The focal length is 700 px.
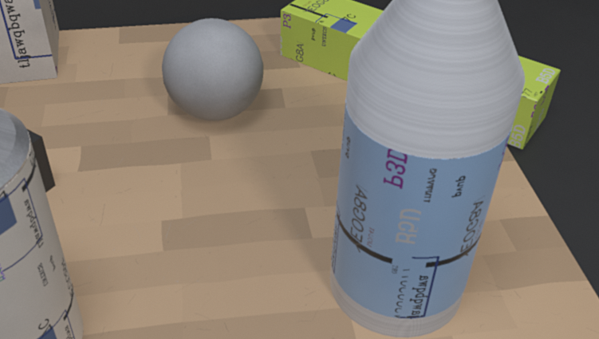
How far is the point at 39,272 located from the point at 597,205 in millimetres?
315

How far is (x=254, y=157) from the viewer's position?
1.441ft

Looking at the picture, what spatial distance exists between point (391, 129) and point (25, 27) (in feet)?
1.014

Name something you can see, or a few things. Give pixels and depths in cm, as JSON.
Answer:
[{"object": "ball", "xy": [212, 69], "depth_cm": 42.1}]

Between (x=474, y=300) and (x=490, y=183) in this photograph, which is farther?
(x=474, y=300)

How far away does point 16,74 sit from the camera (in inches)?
19.24

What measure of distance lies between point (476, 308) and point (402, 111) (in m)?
0.145

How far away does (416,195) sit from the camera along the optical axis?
279mm

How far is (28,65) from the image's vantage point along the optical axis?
48.6cm

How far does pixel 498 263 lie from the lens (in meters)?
0.379

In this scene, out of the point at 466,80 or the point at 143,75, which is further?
the point at 143,75

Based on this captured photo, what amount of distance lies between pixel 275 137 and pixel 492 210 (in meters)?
0.143

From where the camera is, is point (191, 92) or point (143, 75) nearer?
point (191, 92)

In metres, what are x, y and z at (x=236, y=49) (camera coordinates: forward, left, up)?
(0.427, 0.038, 0.073)

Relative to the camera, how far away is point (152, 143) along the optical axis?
446mm

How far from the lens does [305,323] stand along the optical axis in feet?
1.133

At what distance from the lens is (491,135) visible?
26.6cm

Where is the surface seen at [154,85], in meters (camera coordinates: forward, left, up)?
(0.495, 0.103, 0.059)
